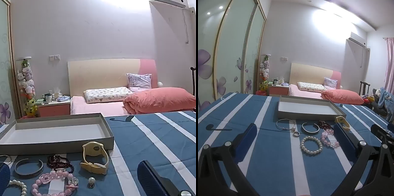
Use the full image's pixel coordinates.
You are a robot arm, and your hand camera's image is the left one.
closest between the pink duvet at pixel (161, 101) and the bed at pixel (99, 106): the pink duvet
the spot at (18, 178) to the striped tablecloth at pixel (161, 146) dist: 0.35 meters
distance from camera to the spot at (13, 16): 2.05 meters
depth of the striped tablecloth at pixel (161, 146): 0.36 meters
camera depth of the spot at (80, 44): 2.34 meters
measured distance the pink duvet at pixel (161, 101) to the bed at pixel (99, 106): 0.79 meters
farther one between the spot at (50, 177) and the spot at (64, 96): the spot at (64, 96)
